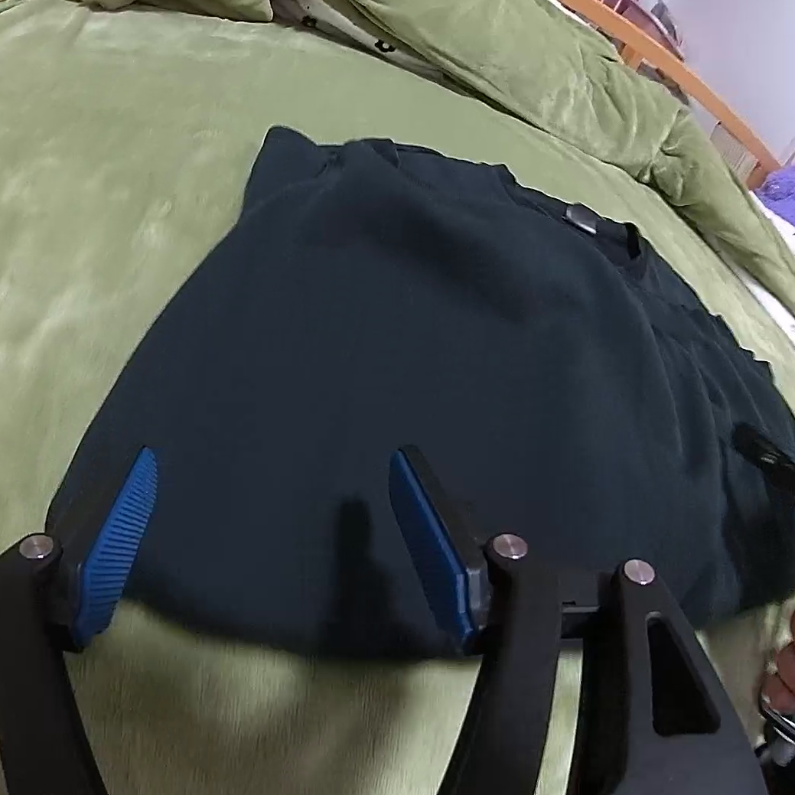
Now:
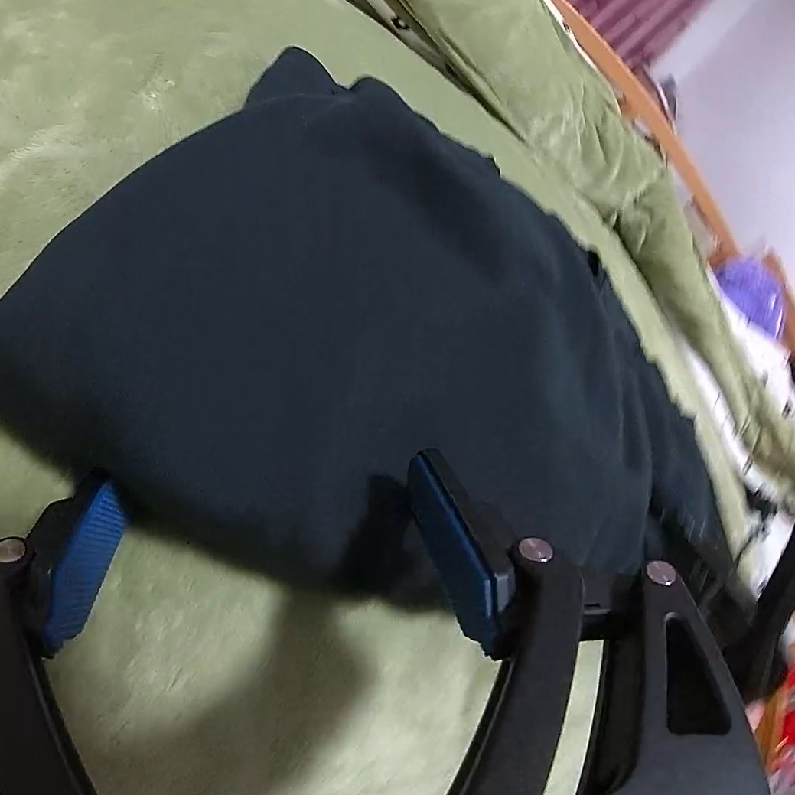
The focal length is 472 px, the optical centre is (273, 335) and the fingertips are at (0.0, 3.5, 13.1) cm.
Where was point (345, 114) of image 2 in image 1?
[335, 197]
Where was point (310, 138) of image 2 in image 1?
[307, 236]
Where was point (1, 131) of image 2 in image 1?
[23, 306]
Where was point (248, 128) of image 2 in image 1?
[248, 241]
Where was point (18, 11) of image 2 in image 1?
[8, 167]
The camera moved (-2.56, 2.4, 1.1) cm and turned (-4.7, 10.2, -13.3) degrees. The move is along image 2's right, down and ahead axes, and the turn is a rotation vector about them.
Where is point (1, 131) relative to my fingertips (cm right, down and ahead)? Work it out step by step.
Match in image 1: (23, 306)
Lens distortion: too large to triangulate
Depth ≈ 14.0 cm
Right of the camera ≈ -9.9 cm
Down from the camera ≈ -7.4 cm
From the fingertips = (right, down, depth) - fingertips = (-9.9, -7.4, 14.0) - (0.0, 3.5, 13.1) = (-9.9, -10.9, 0.9) cm
Between the fingers? no
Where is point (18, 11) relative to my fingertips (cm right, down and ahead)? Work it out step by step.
Match in image 1: (8, 167)
Lens distortion: too large to triangulate
Depth ≈ 18.3 cm
Right of the camera ≈ -13.9 cm
Down from the camera ≈ -17.7 cm
From the fingertips = (right, down, depth) - fingertips = (-13.9, -17.7, 18.3) - (0.0, 3.5, 13.1) = (-13.9, -21.2, 5.2) cm
Between the fingers? no
